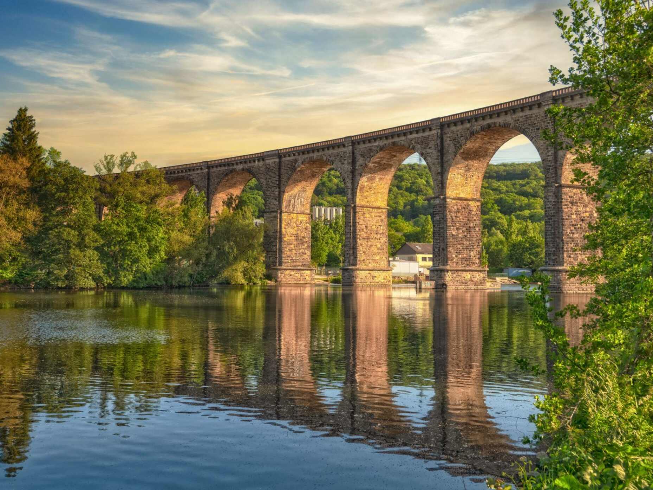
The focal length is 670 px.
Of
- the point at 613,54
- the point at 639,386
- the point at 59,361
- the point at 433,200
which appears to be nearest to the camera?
the point at 639,386

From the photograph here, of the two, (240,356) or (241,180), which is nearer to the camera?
(240,356)

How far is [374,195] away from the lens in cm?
5616

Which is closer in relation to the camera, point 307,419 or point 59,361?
point 307,419

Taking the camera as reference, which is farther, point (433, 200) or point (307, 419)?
point (433, 200)

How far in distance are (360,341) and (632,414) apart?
12.3 m

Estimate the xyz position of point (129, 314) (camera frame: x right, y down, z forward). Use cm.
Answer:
(-778, 275, 2651)

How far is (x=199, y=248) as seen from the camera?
184 feet

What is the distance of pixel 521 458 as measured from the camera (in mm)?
7494

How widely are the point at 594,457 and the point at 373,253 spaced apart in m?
50.2

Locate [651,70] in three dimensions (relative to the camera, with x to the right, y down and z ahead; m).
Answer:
(3.90, -2.09, 7.95)

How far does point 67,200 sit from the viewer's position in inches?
2001

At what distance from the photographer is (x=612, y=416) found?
641 centimetres

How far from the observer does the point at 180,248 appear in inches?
2176

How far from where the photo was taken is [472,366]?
13.8 metres

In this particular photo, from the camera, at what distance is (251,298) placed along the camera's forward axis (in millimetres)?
39646

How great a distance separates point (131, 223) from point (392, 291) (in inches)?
822

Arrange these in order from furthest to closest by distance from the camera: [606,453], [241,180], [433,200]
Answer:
[241,180], [433,200], [606,453]

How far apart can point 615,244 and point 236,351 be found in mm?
9396

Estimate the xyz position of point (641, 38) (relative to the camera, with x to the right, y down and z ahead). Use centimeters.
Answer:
(382, -250, 801)

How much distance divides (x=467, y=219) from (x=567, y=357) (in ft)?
138

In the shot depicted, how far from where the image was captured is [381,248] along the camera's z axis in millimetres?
56677

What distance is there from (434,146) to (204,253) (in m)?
21.4
